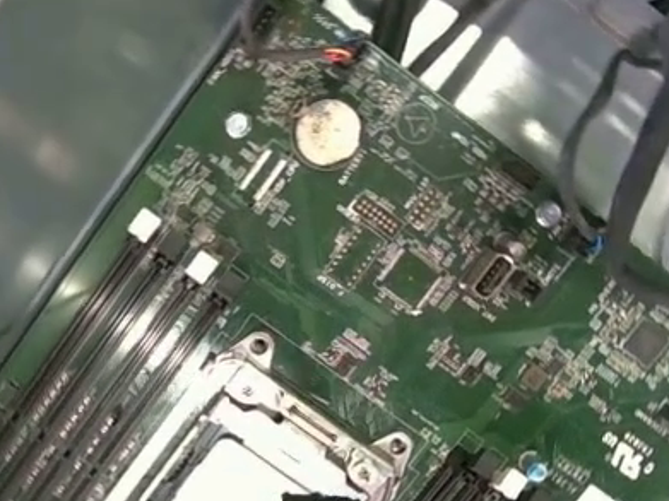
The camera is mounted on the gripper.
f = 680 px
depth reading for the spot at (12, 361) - 213 mm
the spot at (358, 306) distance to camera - 219 mm
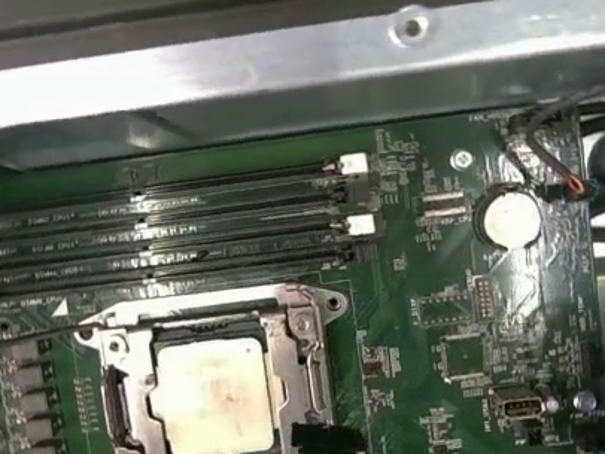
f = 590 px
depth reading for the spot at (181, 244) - 220 mm
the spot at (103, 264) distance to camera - 221 mm
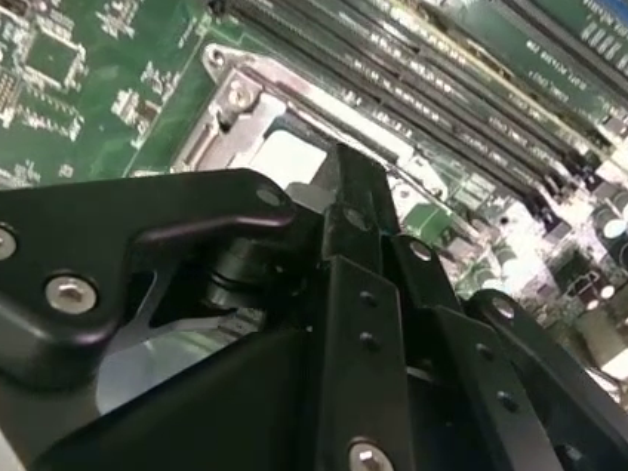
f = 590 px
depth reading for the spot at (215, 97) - 196 mm
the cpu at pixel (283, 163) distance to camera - 207 mm
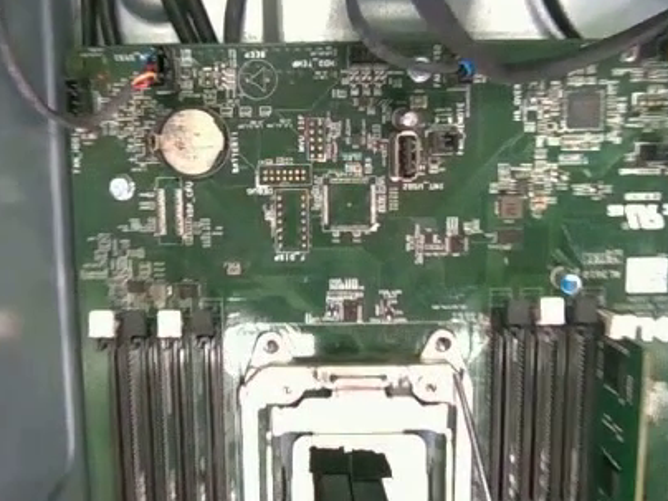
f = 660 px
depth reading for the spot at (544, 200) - 211 mm
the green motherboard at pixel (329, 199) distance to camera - 210 mm
